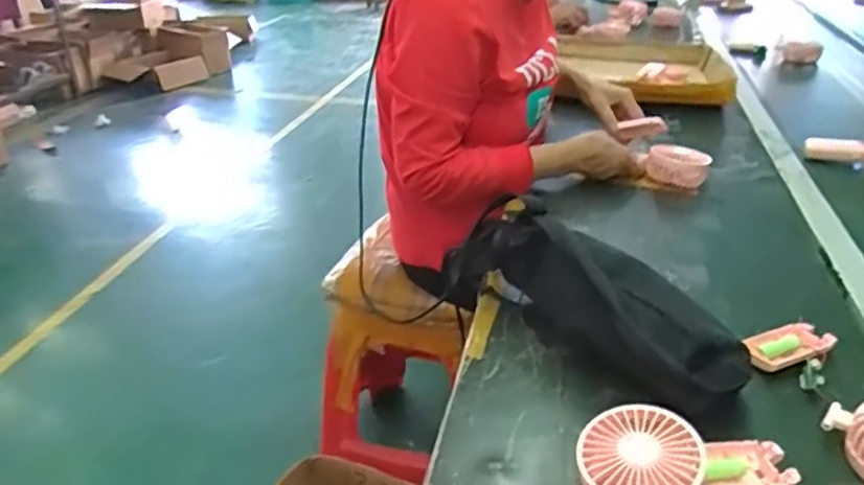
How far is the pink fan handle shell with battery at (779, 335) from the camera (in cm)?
66.1
